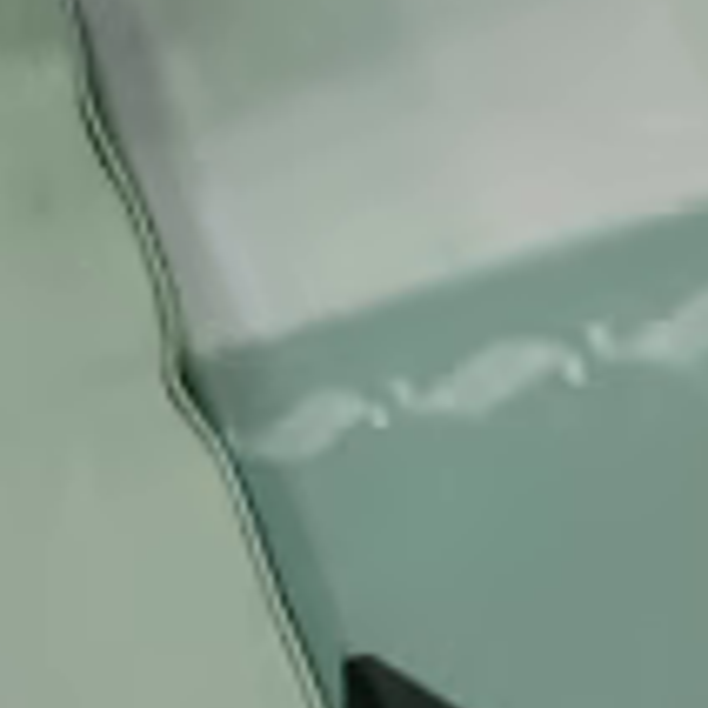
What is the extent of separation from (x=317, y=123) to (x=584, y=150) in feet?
0.155

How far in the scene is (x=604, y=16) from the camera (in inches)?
9.79

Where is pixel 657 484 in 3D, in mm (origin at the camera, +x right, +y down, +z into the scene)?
(50, 22, 261)

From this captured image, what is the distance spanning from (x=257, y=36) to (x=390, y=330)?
0.057 metres

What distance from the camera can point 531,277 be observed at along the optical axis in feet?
0.860

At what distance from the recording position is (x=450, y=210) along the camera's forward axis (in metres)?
0.265

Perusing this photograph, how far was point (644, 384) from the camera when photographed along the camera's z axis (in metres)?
0.259

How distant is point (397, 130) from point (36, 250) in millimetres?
81

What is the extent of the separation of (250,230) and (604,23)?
7.2 cm

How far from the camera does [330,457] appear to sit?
11.23 inches

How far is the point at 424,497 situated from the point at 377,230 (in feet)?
0.160

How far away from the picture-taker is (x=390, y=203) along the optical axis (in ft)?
0.885

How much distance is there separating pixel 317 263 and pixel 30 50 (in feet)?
0.234

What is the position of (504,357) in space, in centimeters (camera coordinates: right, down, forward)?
(2.5, 0.1, 26.7)

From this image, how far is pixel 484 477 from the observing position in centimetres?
27.3

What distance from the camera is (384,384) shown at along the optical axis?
0.911 feet

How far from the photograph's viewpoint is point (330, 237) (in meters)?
0.276

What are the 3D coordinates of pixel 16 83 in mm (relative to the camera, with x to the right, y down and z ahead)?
(-66, -53, 295)
